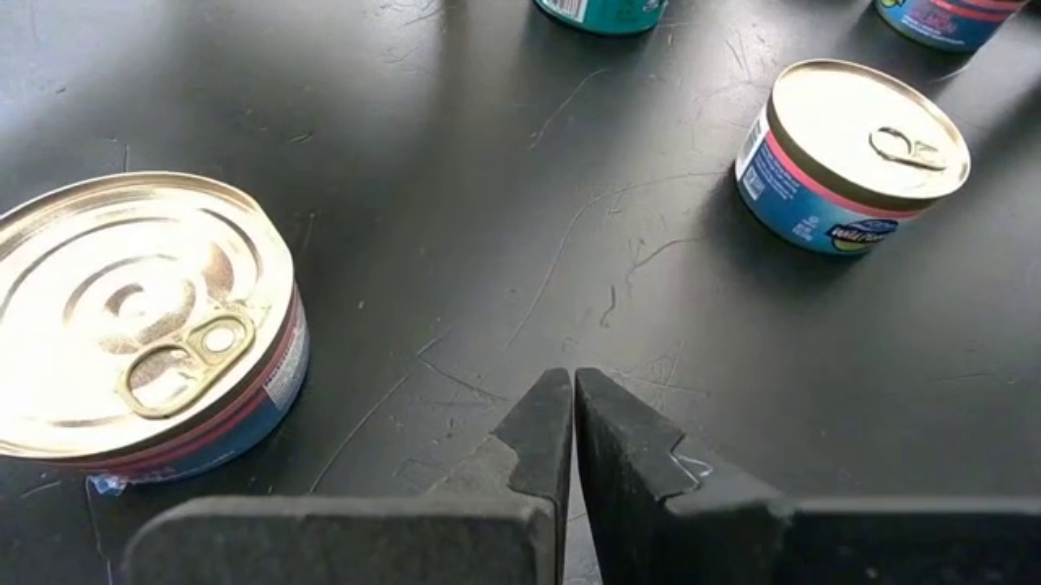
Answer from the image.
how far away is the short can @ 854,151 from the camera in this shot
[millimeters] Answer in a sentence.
Along the camera's viewing axis, the short can @ 854,151 is 211 mm out.
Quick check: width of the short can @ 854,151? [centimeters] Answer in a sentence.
To grasp the short can @ 854,151, the gripper must open about 7 cm.
